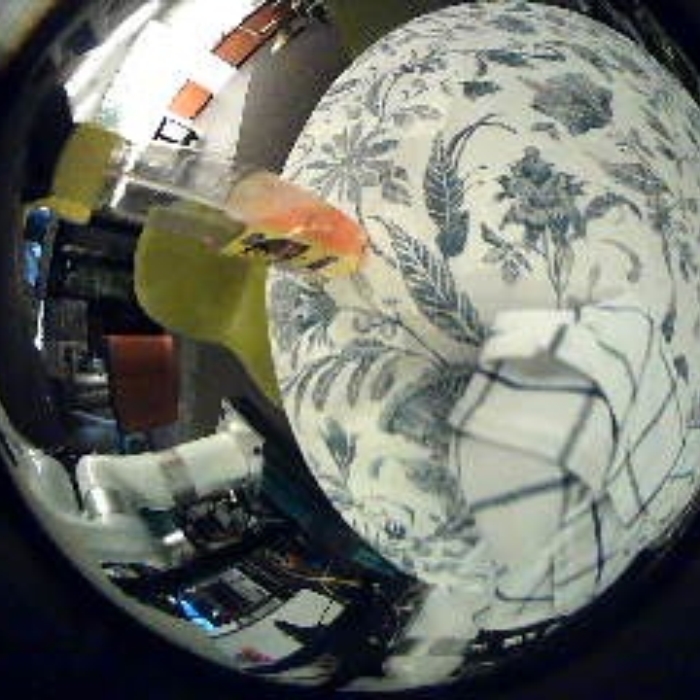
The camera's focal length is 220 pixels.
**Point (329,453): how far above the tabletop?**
It's 0.00 metres up.

